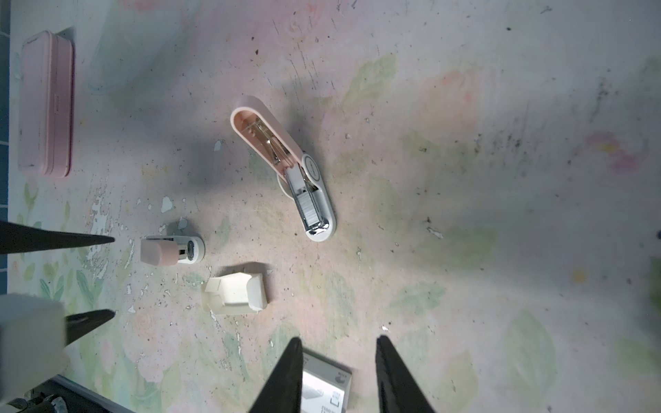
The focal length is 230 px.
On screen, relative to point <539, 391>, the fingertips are higher.
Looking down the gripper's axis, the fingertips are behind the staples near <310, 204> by 11 cm.
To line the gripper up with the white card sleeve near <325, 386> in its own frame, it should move 1 cm to the left and 11 cm down.
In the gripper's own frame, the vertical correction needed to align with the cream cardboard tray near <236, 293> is 8 cm down.
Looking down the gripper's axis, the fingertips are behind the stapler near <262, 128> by 11 cm.
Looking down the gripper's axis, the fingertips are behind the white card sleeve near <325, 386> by 4 cm.
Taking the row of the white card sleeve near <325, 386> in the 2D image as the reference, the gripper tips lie above it.
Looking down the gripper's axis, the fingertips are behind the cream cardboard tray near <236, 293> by 12 cm.
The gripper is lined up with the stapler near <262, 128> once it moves 5 cm to the left and 7 cm up.
